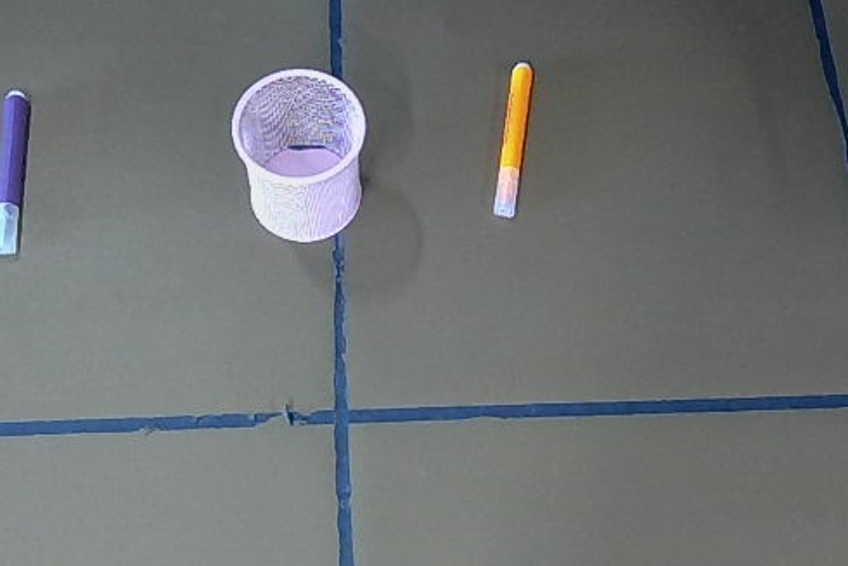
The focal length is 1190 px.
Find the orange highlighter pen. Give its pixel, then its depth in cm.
(520, 85), 94.5 cm
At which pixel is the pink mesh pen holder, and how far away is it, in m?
(298, 132), 0.911 m
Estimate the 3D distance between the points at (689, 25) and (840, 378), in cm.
31.6
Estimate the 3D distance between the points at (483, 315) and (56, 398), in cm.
30.8
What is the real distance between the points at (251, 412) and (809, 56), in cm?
53.6
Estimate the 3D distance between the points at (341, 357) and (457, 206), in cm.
14.9
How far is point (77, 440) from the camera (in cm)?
82.2
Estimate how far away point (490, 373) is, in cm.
85.1
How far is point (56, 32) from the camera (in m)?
0.956
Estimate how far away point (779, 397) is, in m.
0.852
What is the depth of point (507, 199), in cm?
91.2
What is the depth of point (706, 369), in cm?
86.3
